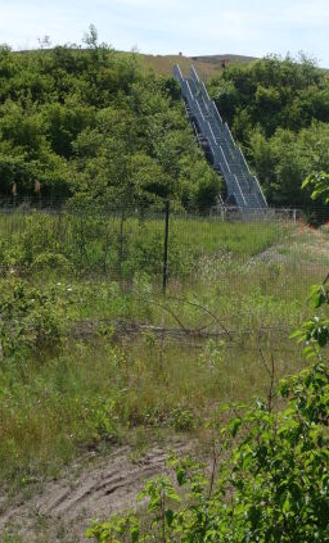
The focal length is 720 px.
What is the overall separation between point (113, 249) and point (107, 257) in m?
0.48

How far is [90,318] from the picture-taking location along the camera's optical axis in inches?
435

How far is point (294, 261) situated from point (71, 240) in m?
4.87

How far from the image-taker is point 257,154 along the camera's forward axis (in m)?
37.5

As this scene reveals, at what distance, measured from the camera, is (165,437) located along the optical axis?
6.88 metres

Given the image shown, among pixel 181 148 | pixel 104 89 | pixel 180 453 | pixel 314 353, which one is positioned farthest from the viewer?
pixel 104 89

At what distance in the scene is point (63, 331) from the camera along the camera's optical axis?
9879mm

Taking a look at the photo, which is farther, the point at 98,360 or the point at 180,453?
the point at 98,360

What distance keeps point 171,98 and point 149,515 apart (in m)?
39.3

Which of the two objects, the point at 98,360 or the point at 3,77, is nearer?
the point at 98,360

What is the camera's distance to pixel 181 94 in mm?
44160

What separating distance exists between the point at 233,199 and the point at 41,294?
23.6 metres

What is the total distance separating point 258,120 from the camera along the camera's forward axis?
141 feet

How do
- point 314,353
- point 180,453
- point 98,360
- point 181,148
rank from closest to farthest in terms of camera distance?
point 314,353, point 180,453, point 98,360, point 181,148

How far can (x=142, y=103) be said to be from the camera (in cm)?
3672

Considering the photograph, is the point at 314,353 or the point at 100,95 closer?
the point at 314,353

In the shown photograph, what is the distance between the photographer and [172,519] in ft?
11.4

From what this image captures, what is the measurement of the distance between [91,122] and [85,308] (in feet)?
75.3

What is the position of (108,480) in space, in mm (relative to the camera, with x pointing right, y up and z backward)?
(-445, -1702, -6098)

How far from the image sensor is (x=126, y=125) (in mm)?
26433

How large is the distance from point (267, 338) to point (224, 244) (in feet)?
27.4

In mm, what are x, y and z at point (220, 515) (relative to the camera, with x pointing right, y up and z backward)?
(272, -1164, -3526)

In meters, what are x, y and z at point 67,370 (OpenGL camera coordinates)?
(-1.12, -1.14, -8.69)
